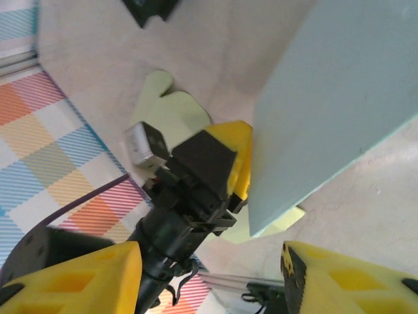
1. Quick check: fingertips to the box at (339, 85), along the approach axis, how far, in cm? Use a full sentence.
The approach-axis offset between the TCP and the box at (339, 85) is 6 centimetres.
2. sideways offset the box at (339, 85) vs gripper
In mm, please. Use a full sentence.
The left-right offset of the box at (339, 85) with respect to the end effector is 63 millimetres right.
